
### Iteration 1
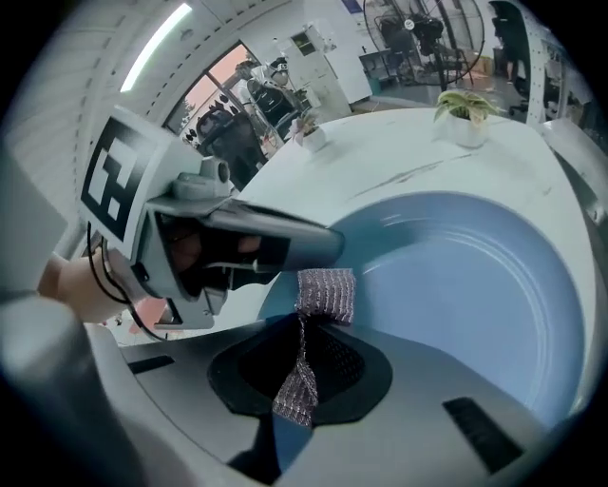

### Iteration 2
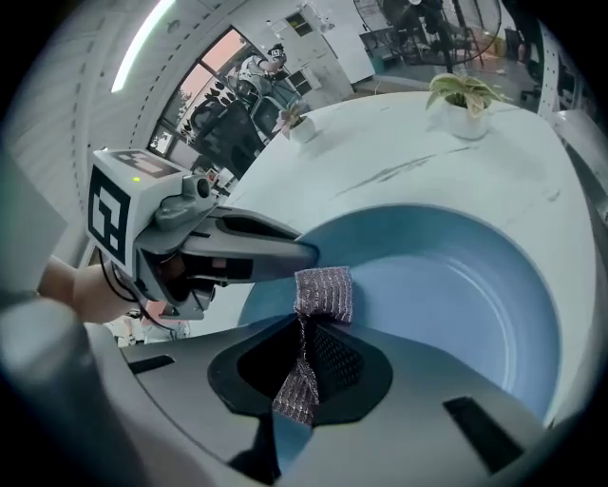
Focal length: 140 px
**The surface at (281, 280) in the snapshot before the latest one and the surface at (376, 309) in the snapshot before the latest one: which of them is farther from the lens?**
It's the surface at (281, 280) in the snapshot before the latest one.

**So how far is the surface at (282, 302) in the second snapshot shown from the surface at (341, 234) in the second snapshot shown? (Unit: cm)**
Best guess: 9.0 cm.

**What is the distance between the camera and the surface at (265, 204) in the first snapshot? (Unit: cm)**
Close to 28.3 cm.

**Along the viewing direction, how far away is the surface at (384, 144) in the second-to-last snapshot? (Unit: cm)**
I'd estimate 19.4 cm.

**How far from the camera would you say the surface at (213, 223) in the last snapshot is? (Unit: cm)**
It's about 10.1 cm away.

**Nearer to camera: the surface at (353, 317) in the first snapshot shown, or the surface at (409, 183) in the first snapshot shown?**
It's the surface at (353, 317) in the first snapshot shown.

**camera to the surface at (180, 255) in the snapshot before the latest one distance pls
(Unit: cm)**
6.9 cm, roughly.

